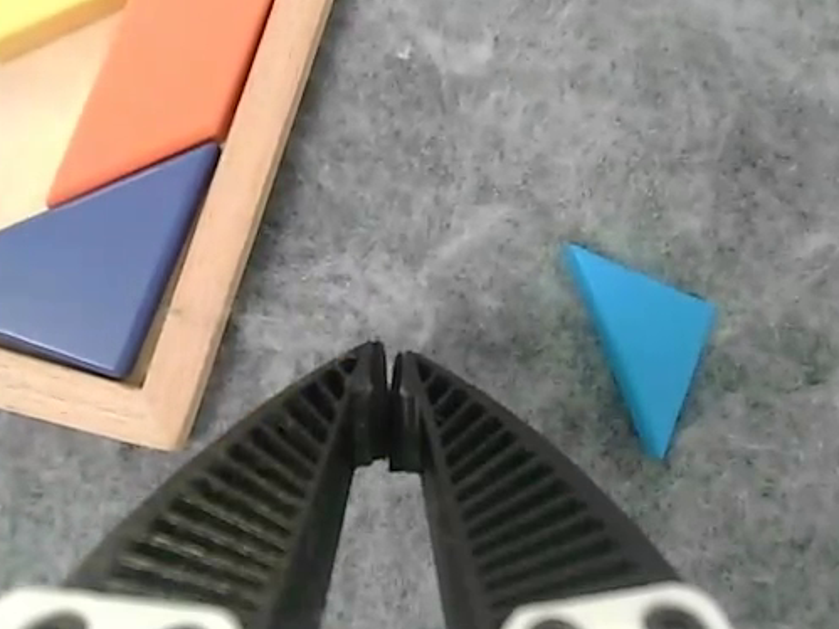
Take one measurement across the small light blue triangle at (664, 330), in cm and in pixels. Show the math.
Actual size ≈ 2.5 cm
Opposite edges: (604, 356), (714, 309)
Size in pixels = √((714 − 604)² + (356 − 309)²) = 120 px
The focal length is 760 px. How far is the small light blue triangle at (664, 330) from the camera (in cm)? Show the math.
Distance = focal length × actual size / size in pixels = 760 × 2.5 / 120 = 15.8 cm
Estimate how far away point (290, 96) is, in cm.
15.1
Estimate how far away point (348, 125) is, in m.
0.161
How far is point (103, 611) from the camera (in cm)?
7.1
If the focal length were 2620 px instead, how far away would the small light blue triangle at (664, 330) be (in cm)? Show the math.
Distance = focal length × actual size / size in pixels = 2620 × 2.5 / 120 = 54.6 cm
